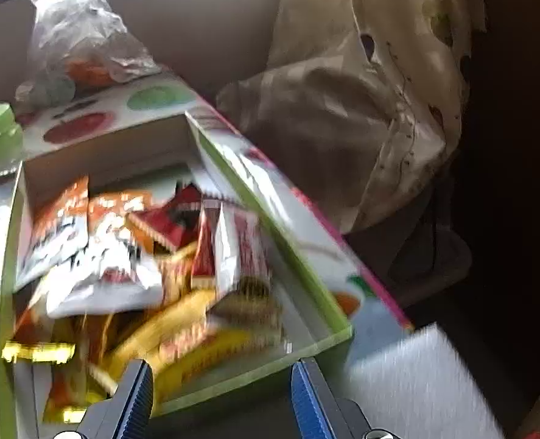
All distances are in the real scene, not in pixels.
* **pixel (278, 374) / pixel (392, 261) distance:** 0.55 meters.
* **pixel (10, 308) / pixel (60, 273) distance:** 0.04 meters.
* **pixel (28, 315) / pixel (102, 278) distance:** 0.04 meters.
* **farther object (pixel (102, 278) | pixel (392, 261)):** Pixel (392, 261).
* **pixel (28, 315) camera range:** 0.14 meters.
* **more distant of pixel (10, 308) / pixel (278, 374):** Pixel (10, 308).
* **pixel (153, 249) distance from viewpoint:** 0.20 meters.
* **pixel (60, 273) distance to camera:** 0.16 meters.
